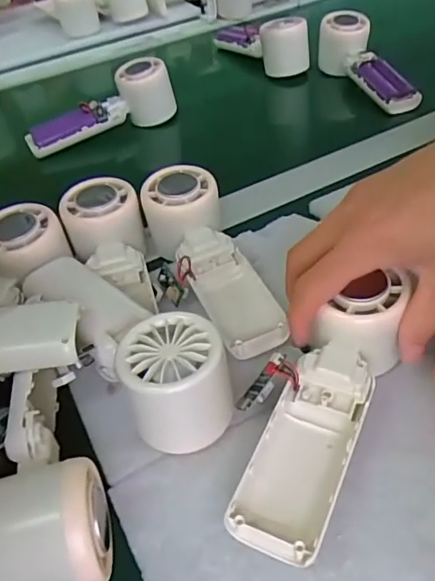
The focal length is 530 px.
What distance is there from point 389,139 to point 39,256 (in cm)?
34.2

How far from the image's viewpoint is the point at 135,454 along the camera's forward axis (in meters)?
0.286

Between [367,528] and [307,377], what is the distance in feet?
0.253

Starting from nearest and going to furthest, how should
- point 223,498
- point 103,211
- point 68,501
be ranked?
point 68,501, point 223,498, point 103,211

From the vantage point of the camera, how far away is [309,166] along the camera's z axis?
48.7 centimetres

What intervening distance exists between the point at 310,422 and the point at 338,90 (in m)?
0.491

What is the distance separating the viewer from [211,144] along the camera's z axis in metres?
0.619

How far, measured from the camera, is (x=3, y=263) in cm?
35.8

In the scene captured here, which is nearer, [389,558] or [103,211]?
[389,558]

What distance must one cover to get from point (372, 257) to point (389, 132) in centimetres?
30.5

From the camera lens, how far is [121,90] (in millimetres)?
566

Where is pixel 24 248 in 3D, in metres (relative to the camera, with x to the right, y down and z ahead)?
(-0.129, -0.028, 0.360)

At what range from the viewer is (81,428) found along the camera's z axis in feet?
1.008

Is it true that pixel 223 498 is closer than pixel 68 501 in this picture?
No

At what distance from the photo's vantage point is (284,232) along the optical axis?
410 millimetres

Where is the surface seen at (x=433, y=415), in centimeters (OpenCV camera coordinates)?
(11.9, 6.9, 28.9)

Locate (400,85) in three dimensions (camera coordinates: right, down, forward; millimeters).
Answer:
(189, -212, 543)

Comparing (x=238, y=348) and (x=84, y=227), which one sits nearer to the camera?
(x=238, y=348)

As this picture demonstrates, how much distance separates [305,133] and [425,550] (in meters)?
0.509

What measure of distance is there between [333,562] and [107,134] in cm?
48.5

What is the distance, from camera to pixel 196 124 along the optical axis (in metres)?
0.613

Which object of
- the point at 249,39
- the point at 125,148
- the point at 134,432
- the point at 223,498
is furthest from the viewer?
the point at 249,39

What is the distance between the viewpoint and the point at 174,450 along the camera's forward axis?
11.13 inches
